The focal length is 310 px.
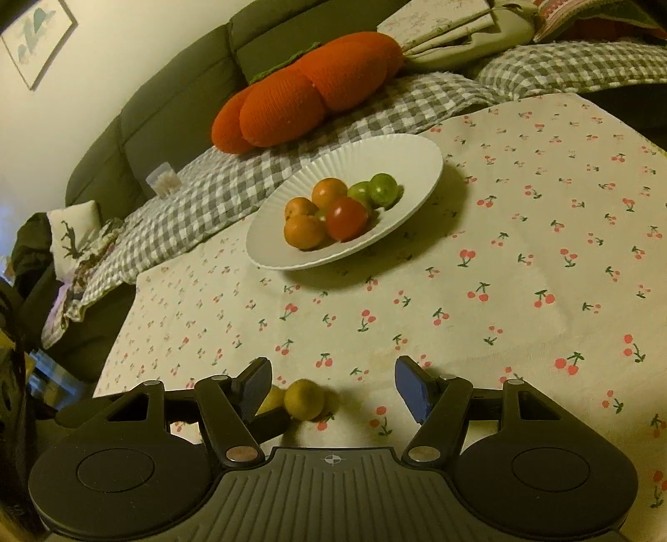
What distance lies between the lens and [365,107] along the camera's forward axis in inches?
15.71

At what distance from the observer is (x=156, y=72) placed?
33.86 inches

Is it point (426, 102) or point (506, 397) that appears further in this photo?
point (426, 102)

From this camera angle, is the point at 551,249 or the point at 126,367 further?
the point at 126,367

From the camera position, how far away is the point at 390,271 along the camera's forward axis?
0.768ft

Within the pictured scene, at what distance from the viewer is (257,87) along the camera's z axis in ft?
1.277

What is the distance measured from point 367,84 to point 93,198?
4.112 feet

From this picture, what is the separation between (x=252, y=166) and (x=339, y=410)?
1.289 feet

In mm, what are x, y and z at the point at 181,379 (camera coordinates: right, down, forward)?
(-156, 92, 280)

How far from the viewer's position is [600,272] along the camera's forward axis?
143 millimetres

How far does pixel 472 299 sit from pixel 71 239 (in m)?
1.489

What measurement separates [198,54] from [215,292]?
3.066ft

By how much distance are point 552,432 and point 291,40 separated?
0.989 m

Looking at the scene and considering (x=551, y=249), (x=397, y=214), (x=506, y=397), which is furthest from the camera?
(x=397, y=214)

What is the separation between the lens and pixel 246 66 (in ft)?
2.475

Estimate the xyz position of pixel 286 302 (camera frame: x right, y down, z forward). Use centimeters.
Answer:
(-4.3, 1.2, 27.5)

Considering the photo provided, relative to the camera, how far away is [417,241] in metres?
0.243

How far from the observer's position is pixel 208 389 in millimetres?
86

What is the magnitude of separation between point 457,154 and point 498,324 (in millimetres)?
225

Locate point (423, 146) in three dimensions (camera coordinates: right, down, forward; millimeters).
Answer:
(87, -139, 273)

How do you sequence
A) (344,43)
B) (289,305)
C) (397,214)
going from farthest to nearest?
(344,43) → (289,305) → (397,214)

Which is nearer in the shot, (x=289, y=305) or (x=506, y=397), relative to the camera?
(x=506, y=397)

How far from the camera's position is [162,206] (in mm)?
567
